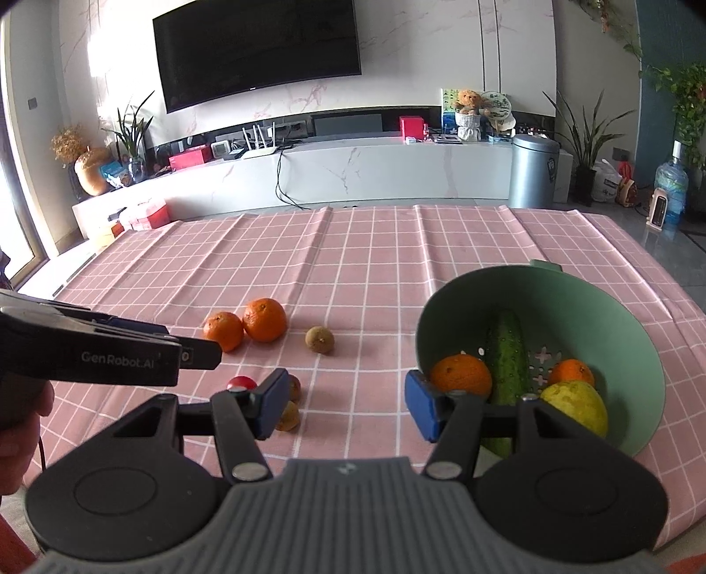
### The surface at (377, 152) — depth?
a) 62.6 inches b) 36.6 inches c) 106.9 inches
a

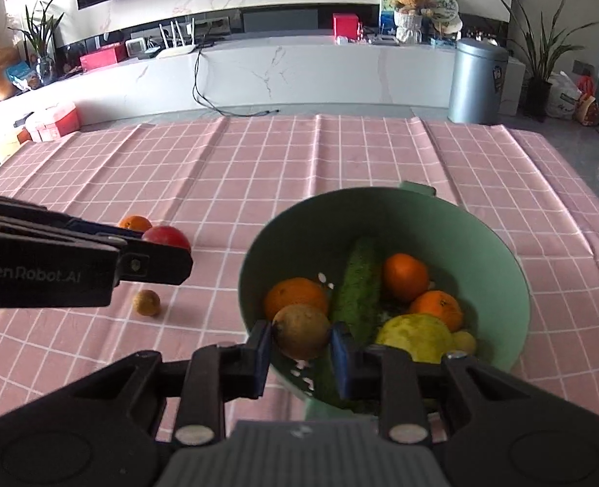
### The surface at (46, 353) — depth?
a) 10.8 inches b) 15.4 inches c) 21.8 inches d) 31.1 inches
a

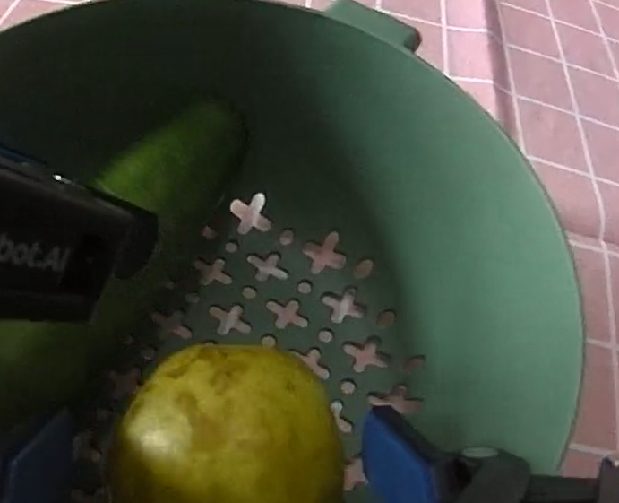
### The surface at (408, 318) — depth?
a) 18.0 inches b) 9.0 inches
b

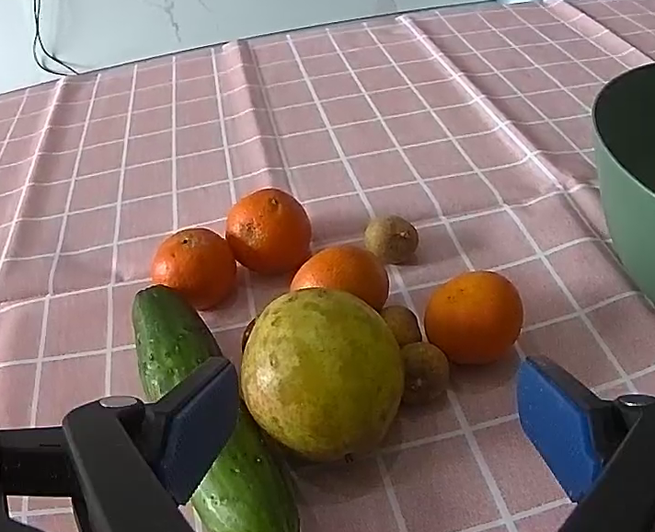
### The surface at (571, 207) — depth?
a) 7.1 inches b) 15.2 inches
b

